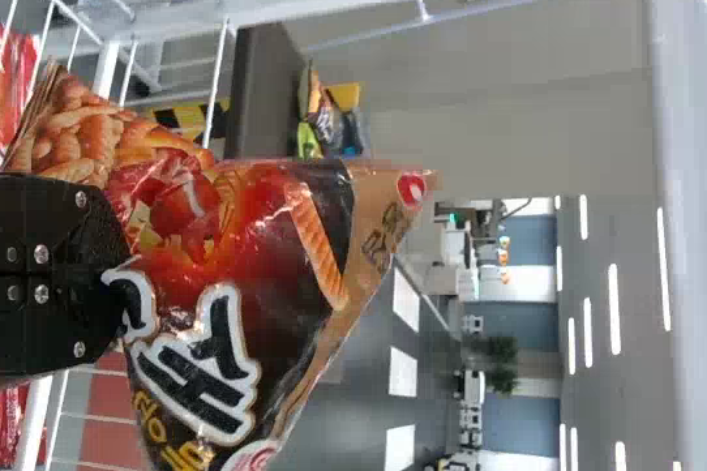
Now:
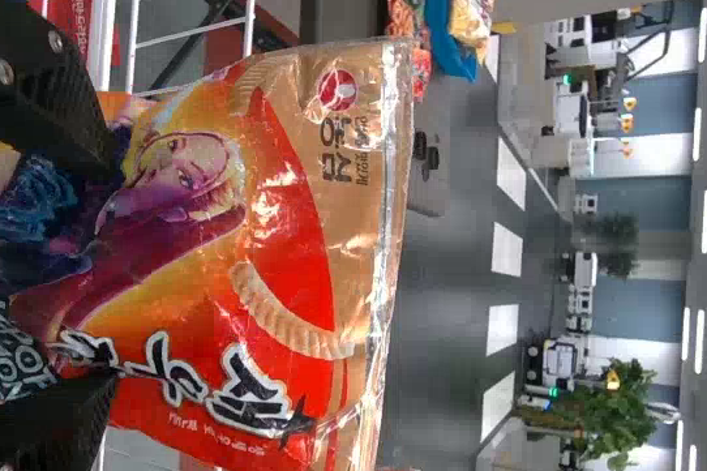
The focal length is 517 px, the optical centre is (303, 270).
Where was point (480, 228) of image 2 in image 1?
[377, 354]
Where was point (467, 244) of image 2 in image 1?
[365, 370]
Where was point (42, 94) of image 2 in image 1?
moved
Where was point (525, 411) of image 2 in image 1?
out of view
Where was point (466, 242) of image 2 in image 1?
[363, 368]
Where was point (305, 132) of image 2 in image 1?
out of view
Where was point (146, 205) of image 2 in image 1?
out of view
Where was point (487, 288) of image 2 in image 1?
[384, 412]
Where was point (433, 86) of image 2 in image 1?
hidden
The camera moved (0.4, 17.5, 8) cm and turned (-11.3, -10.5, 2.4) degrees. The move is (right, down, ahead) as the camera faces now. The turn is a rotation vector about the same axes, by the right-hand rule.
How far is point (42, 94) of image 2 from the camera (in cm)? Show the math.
Same point in image 1: it moved, so can't triangulate
Estimated depth: about 12.8 cm
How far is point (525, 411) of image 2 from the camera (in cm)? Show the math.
Same point in image 1: out of view, so can't triangulate
Estimated depth: about 674.0 cm
